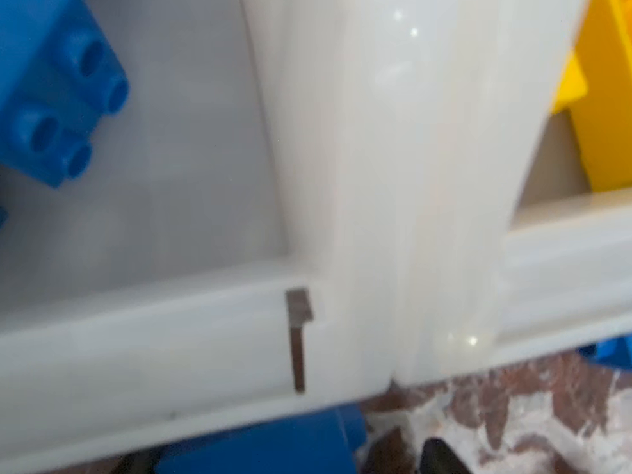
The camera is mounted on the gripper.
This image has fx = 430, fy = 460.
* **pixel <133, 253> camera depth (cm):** 10
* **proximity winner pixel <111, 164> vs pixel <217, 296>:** pixel <217, 296>
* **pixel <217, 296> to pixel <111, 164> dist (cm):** 6
